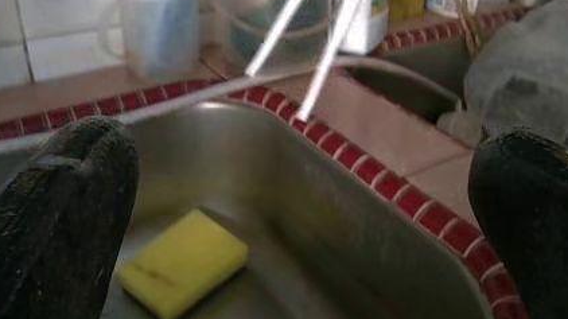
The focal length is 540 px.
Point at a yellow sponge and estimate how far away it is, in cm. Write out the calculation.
Location: (193, 256)
Edges: (138, 300), (226, 230)
Span in pixels = sqrt((226 - 138)^2 + (300 - 230)^2) = 112 px
True span ≈ 9.4 cm
Distance = focal length * true span / span in pixels = 540 * 9.4 / 112 = 45.3 cm
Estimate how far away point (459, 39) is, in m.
0.635
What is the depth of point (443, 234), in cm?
31.8
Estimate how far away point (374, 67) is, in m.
0.542
